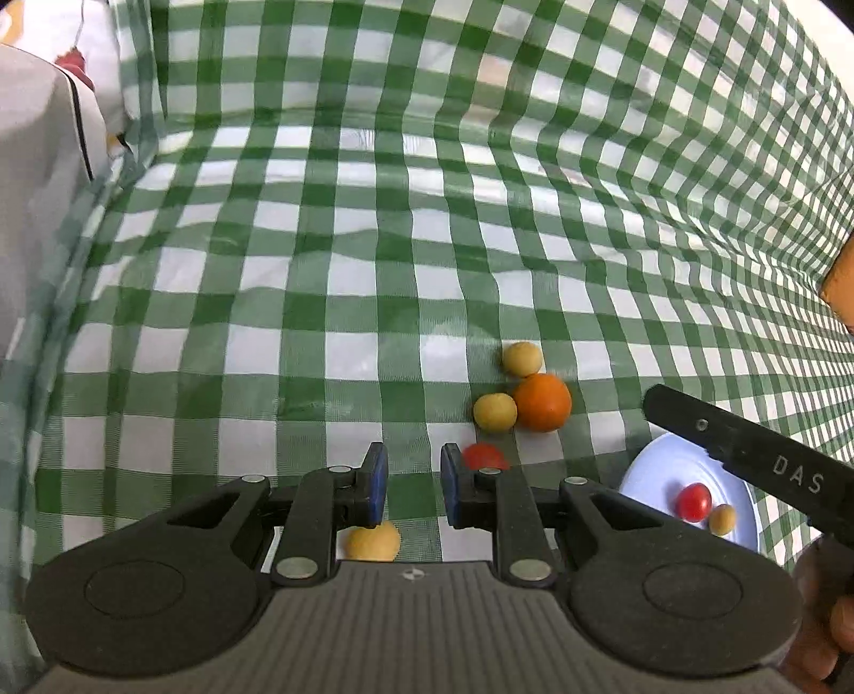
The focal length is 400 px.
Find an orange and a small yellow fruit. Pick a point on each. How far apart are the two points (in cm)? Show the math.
Orange: at (544, 401), depth ≈ 24.0 cm
Small yellow fruit: at (493, 410), depth ≈ 24.1 cm
Difference in the image plane ≈ 3.3 cm
Depth difference = 24.1 − 24.0 = 0.1 cm
Straight-line distance = √(difference in the image plane² + depth difference²) = √(3.3² + 0.1²) = 3.3 cm
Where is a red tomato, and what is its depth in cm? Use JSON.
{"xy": [695, 499], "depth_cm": 23.4}
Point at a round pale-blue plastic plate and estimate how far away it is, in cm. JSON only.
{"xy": [671, 463], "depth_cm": 26.3}
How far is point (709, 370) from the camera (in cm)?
33.1
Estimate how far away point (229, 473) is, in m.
0.19
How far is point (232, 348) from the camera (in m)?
0.22
